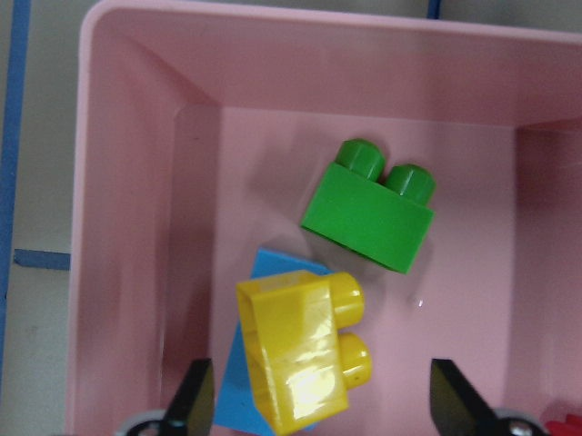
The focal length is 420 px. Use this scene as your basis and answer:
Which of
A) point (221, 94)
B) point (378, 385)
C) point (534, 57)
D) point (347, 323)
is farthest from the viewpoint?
point (378, 385)

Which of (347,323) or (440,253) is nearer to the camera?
(347,323)

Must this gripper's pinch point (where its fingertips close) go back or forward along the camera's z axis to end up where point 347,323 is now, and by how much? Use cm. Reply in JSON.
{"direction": "forward", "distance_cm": 4.9}

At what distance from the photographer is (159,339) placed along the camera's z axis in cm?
24.8

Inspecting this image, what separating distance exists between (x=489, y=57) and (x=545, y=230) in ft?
0.453

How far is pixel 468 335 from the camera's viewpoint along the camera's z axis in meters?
0.263

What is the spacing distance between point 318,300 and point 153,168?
4.39 inches

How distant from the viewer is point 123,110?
0.181 meters

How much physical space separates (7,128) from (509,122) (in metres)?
0.302

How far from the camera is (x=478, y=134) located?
0.262 meters

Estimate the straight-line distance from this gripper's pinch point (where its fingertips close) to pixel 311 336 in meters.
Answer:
0.027

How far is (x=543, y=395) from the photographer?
0.869 feet

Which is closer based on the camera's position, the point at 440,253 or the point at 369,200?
the point at 369,200

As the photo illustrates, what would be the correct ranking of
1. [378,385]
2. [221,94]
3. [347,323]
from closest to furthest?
[347,323] < [221,94] < [378,385]

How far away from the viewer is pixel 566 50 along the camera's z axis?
0.166 m

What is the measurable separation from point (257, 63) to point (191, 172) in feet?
0.286

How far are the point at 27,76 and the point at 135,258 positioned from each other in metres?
0.142

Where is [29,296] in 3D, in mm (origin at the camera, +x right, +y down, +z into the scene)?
(-158, 46, 252)

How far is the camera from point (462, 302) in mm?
262

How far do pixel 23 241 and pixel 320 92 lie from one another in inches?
7.71

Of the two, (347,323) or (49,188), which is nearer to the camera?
(347,323)

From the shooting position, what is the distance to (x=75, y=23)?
0.830 ft

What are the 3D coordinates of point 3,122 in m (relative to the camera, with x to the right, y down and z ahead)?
(-0.174, -0.059, 0.251)

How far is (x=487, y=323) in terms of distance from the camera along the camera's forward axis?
263 mm

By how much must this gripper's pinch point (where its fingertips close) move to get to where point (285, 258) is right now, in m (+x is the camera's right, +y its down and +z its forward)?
(-0.017, -0.037, 0.067)

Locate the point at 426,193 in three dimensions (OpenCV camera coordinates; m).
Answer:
(0.075, -0.015, 0.237)

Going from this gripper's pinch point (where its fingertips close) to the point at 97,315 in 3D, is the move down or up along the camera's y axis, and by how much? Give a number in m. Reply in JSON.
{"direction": "up", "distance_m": 0.019}
